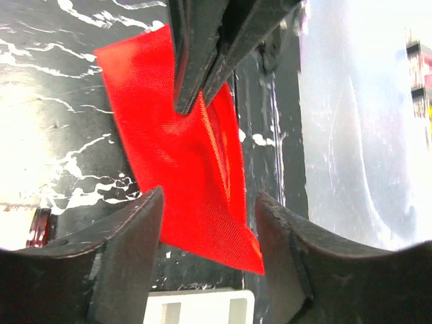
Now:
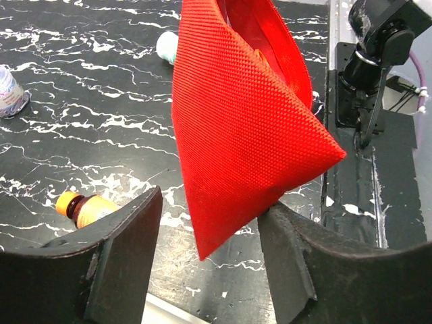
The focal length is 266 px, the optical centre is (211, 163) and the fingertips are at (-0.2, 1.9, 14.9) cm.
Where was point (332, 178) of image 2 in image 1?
[242, 110]
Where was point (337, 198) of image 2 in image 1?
[248, 131]
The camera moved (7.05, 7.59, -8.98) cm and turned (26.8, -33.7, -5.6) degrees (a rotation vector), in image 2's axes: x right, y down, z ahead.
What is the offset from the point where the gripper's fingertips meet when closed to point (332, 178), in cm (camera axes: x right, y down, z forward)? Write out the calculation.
Match in image 1: (242, 110)
Lens distortion: small
With the camera's turn undone = (242, 110) rotated by (-26.8, 33.7, 5.6) degrees = (444, 259)
Shift in x = 444 - 332 = 112 px
Pixels from centre = 444 - 211 = 233 px
Depth = (focal length * move right - pixels from centre * move ahead) / shift = (266 * 7.05 - 233 * (-8.98)) / 112 = (1875.3 - (-2092.34)) / 112 = 3967.64 / 112 = 35.4 cm
Right of the camera ≈ 16.3 cm
Down from the camera ≈ 2.0 cm
Offset = (right, down, depth) - fingertips = (16.3, 2.0, 35.4) - (-0.2, 1.9, 14.9) = (16.5, 0.1, 20.5) cm
Between the fingers? no
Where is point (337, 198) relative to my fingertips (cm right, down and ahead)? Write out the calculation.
Match in image 1: (248, 131)
Lens distortion: small
With the camera's turn undone = (248, 131) rotated by (-26.8, 33.7, 5.6) degrees = (459, 291)
Shift in x = 459 - 337 = 122 px
Pixels from centre = 459 - 211 = 248 px
Depth = (focal length * move right - pixels from centre * move ahead) / shift = (266 * 7.05 - 248 * (-8.98)) / 122 = (1875.3 - (-2227.04)) / 122 = 4102.34 / 122 = 33.6 cm
Right of the camera ≈ 16.2 cm
Down from the camera ≈ 4.5 cm
Offset = (right, down, depth) - fingertips = (16.2, 4.5, 33.6) - (-0.2, 1.9, 14.9) = (16.4, 2.6, 18.7) cm
Between the fingers? no
